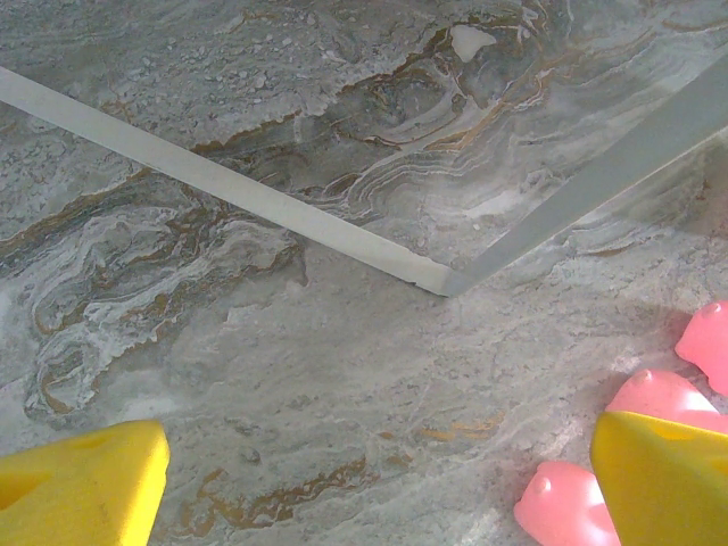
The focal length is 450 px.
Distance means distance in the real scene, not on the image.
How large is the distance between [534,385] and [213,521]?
12.4cm

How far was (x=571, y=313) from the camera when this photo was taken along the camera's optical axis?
0.180 meters

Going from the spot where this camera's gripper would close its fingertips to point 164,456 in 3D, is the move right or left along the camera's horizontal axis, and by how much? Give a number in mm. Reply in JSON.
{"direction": "left", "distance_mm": 45}

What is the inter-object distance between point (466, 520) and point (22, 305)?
17.2 cm

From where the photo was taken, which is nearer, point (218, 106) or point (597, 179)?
point (597, 179)

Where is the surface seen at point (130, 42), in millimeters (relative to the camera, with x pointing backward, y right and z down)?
(-179, -97, -94)

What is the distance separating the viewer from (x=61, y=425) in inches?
5.73

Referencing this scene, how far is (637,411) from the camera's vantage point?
15.6 cm

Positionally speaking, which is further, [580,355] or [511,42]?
[511,42]

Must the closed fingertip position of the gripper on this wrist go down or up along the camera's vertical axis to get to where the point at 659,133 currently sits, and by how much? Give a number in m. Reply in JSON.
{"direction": "up", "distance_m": 0.055}

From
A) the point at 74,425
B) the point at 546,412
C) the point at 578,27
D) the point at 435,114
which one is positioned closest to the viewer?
the point at 74,425

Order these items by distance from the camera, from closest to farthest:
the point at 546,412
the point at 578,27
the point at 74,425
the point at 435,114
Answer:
the point at 74,425 < the point at 546,412 < the point at 435,114 < the point at 578,27

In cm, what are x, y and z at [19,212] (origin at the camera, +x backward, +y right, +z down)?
(-15.9, -12.6, -2.2)

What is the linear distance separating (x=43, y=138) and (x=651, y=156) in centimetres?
19.5

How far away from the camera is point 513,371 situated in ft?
0.562

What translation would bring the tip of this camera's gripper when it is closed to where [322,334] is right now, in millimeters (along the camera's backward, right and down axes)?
(-71, -19, -13)

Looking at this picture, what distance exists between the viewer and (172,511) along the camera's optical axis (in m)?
0.144

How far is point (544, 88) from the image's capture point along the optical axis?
0.666 ft

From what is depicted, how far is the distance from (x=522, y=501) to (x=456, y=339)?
0.059m

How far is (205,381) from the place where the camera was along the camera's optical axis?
155 millimetres

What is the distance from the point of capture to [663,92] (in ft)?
0.697

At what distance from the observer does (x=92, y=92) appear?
172mm

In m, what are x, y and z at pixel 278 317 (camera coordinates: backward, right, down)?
(-0.163, -0.033, 0.016)

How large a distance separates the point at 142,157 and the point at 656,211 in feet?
0.712

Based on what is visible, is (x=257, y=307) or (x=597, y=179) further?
(x=257, y=307)

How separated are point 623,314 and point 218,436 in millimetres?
164

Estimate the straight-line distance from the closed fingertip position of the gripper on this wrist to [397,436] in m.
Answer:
0.071
